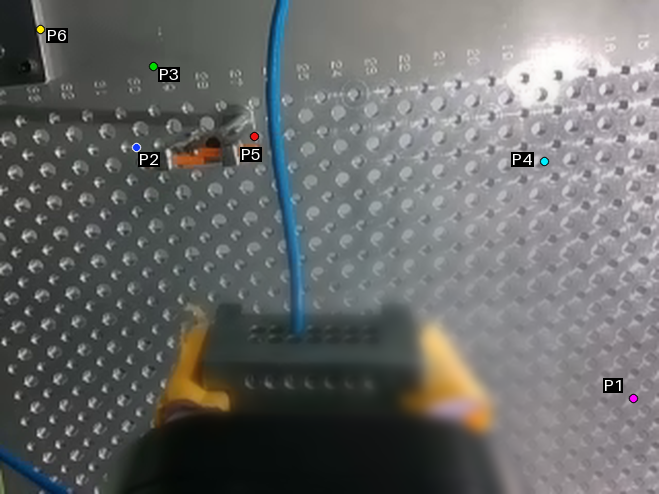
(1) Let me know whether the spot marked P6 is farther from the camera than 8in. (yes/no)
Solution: Yes.
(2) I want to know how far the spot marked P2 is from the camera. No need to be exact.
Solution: Roughly 15in.
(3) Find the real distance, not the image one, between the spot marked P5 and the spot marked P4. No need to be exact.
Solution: Roughly 7in.
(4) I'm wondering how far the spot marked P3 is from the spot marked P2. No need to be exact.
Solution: Roughly 2in.
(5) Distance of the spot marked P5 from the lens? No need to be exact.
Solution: Roughly 15in.
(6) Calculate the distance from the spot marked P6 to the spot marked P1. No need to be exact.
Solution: Roughly 18in.
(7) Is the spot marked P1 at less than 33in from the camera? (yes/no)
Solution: Yes.
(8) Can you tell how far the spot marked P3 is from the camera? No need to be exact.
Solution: Roughly 14in.
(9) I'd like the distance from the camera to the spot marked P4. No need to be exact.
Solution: Roughly 15in.
